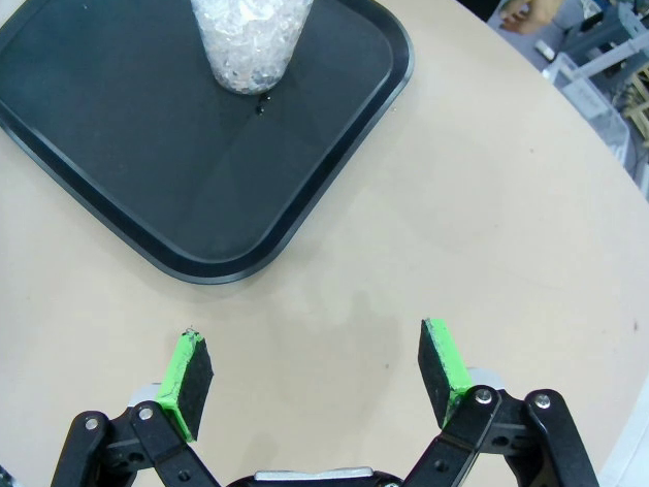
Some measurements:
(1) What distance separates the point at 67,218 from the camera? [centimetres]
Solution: 23 cm
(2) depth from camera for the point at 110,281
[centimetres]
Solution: 23 cm
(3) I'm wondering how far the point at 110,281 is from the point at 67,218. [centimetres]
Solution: 6 cm
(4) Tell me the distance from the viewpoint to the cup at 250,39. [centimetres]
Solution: 18 cm
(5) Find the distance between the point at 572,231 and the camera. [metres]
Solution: 0.30 m
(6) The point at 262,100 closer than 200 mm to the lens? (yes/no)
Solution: no
